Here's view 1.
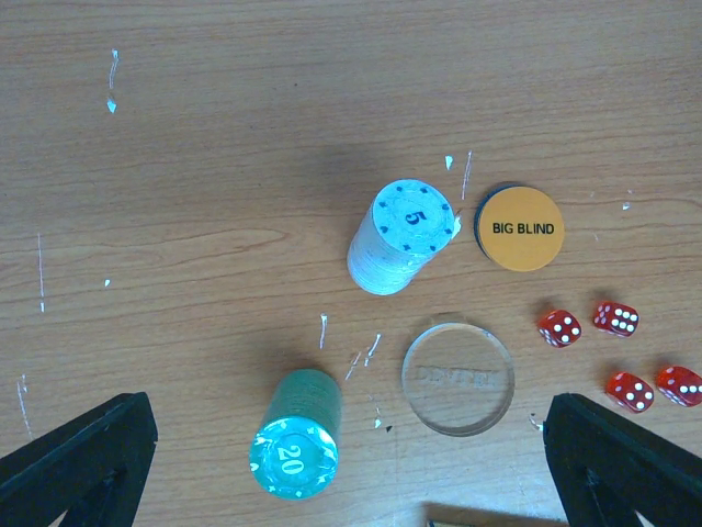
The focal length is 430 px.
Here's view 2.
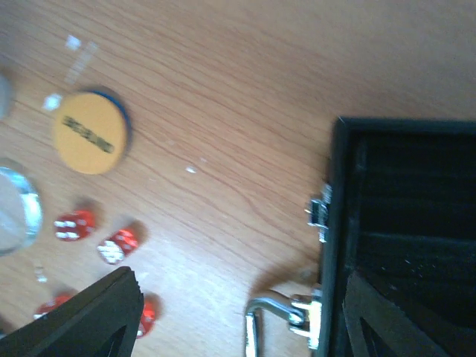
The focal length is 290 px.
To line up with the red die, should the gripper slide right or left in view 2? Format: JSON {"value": "left"}
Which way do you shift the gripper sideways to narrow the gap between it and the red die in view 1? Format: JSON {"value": "right"}
